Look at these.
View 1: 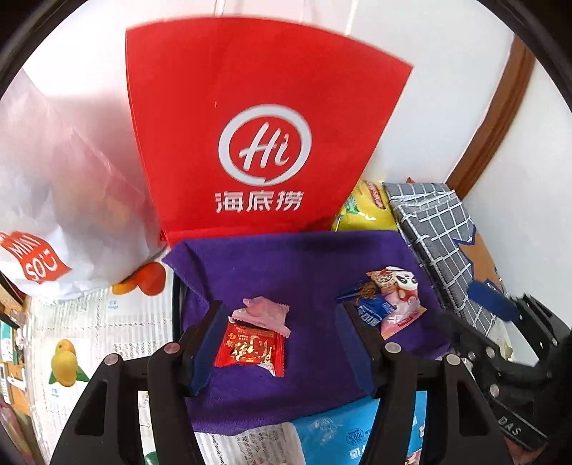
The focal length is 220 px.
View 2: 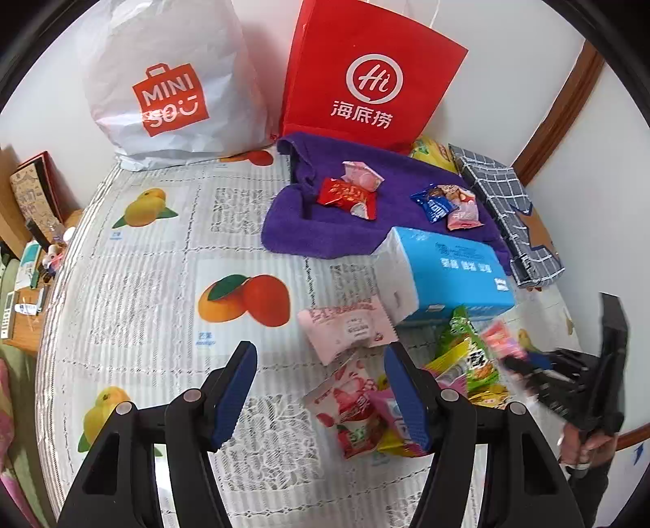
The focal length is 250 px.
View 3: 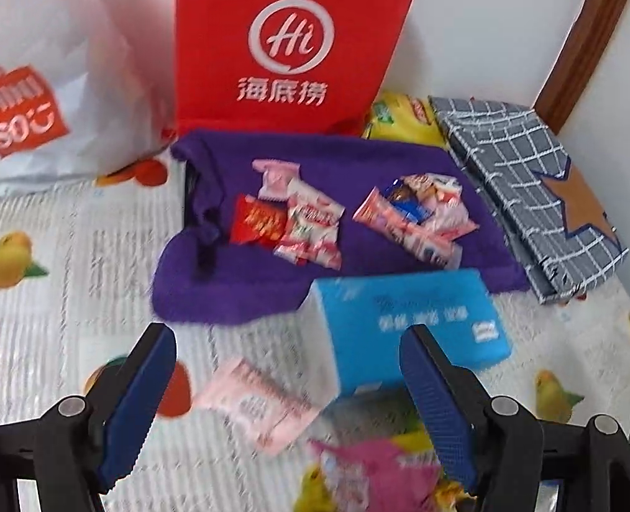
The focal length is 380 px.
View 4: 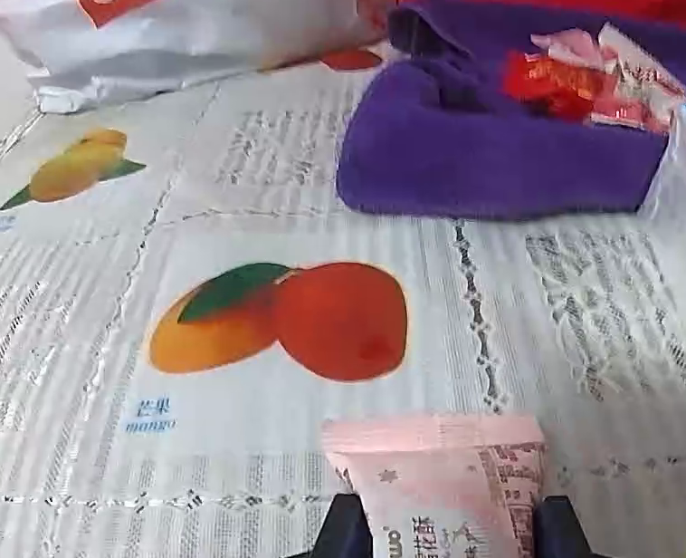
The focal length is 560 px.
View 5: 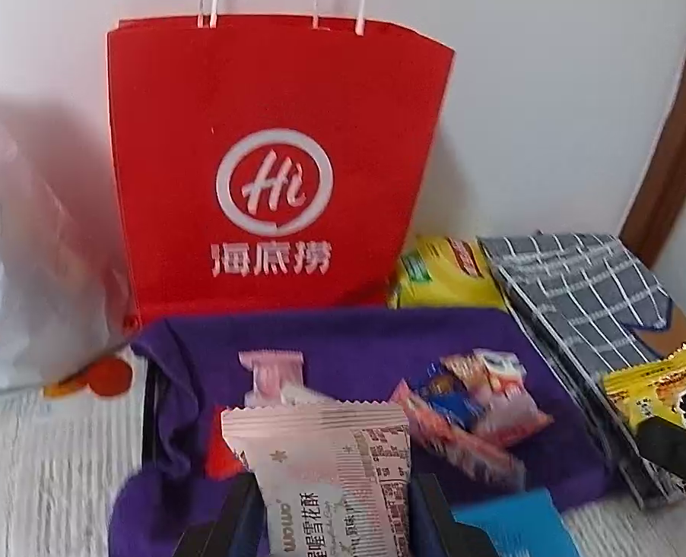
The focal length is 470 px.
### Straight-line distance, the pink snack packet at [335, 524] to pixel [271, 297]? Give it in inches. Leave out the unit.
11.8

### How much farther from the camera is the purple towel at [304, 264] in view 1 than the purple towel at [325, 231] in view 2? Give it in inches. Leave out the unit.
2.3

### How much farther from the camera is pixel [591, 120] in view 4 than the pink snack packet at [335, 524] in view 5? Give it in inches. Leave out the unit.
5.1

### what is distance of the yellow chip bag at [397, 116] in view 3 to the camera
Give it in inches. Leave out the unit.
19.2

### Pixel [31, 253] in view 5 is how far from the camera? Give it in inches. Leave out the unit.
10.7

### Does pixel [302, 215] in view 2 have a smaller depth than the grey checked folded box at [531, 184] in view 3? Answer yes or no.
Yes

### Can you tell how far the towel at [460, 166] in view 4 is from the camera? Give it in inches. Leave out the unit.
7.6

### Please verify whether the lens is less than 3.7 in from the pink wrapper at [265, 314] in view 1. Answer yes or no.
No

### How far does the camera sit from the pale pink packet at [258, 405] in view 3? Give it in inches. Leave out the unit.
9.8

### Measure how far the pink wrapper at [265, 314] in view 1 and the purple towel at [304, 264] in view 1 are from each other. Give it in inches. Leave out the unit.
4.3

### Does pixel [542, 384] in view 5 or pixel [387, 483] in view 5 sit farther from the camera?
pixel [542, 384] in view 5

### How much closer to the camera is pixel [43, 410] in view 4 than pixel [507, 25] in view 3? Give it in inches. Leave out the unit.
12.9

